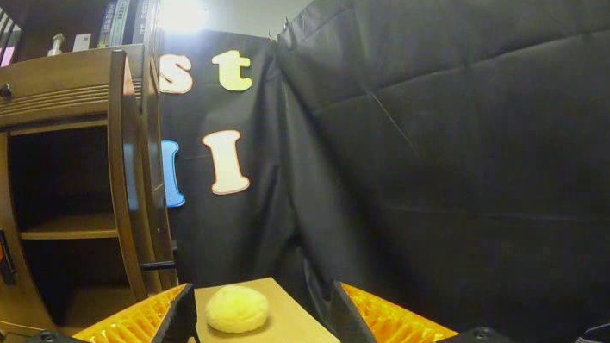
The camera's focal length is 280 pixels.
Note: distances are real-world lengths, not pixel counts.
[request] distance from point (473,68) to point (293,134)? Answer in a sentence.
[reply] Taking depth into account, point (473,68) and point (293,134) are 90.7 cm apart.
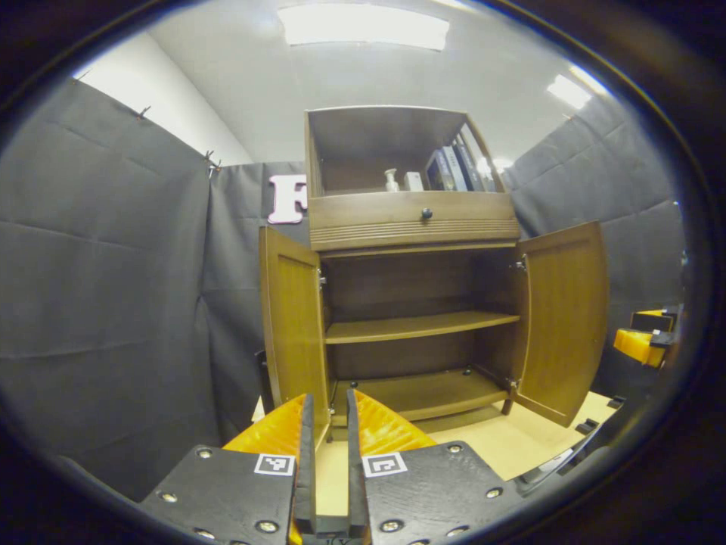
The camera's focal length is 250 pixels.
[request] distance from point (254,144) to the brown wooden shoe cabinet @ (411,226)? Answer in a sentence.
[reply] Taking depth into account, point (254,144) and the brown wooden shoe cabinet @ (411,226) are 272.1 cm apart.
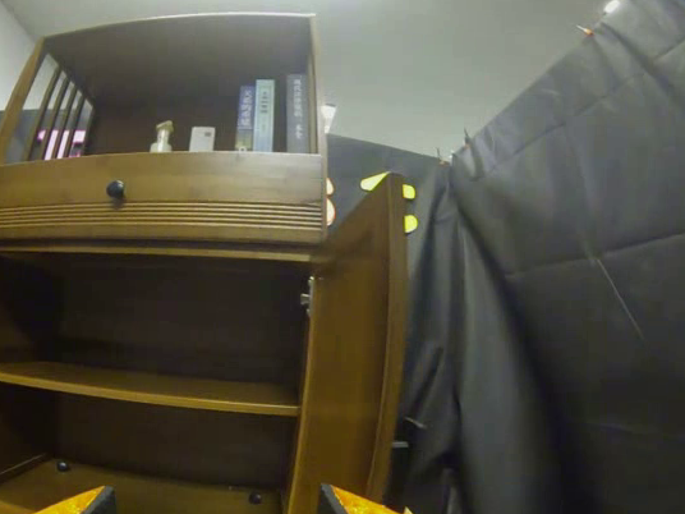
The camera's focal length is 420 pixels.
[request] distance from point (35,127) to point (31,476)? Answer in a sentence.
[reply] Taking depth into account, point (35,127) and point (31,476) are 82.5 cm apart.
